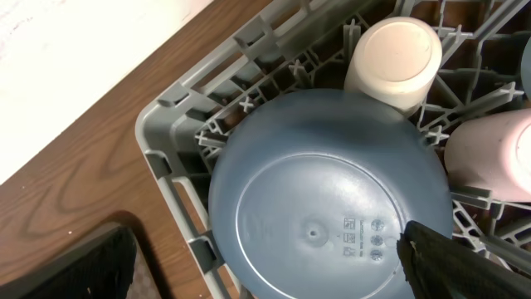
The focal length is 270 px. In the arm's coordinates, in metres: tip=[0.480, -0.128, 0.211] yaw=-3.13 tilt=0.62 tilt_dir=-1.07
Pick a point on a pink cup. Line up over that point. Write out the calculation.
Pink cup: pixel (487, 152)
Going straight down, the gripper lands at: (307, 214)
Offset right in the picture ≈ 0.118 m
Offset up in the picture ≈ 0.043 m
Picture right, in the arm's axes = (cos(yaw), sin(yaw)) = (cos(-3.13), sin(-3.13)) = (-1.000, -0.012)
Picture up, in the arm's axes = (-sin(yaw), cos(yaw)) = (0.012, -1.000)
Move = offset right * picture right + offset up * picture up = 0.118 * (-1.000, -0.012) + 0.043 * (0.012, -1.000) = (-0.117, -0.044) m
Goal = tip + move = (0.480, -0.128) + (-0.117, -0.044) = (0.363, -0.172) m
Distance to move = sqrt((-0.117)^2 + (-0.044)^2) = 0.125 m
Already lined up (within 0.02 m)? 0.125 >= 0.02, so no
